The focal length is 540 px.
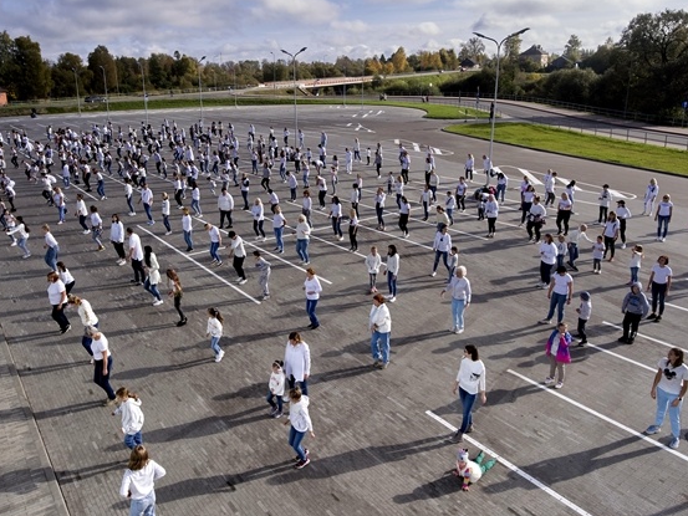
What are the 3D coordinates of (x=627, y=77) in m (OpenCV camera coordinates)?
(32.07, -20.55, 62.77)

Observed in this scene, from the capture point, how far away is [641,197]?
26780mm

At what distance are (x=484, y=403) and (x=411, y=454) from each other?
5.14ft

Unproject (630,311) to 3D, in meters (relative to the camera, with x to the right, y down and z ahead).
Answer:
(6.18, 1.15, 12.19)

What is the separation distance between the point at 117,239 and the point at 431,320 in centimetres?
1003

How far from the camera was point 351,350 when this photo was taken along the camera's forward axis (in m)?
12.1

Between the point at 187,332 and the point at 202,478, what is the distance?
5121mm

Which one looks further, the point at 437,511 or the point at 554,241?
the point at 554,241

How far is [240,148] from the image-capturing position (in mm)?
40851

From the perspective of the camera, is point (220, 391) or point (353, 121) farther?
point (353, 121)

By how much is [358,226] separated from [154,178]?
15.2m

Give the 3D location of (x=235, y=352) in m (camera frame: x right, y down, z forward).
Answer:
(-2.44, 2.11, 11.97)

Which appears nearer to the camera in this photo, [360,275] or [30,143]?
[360,275]

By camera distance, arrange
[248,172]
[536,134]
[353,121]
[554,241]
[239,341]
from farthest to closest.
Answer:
[353,121], [536,134], [248,172], [554,241], [239,341]

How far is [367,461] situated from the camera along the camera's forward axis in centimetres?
871

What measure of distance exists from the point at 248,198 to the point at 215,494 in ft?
62.9

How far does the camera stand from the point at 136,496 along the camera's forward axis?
6508mm

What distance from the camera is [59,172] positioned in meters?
33.1

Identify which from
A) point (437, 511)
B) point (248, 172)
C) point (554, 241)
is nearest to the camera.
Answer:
point (437, 511)

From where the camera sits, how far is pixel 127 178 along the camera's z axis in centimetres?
2265

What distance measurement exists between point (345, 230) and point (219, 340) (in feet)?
31.3

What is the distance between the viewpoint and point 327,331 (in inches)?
508

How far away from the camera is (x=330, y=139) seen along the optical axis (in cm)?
4573
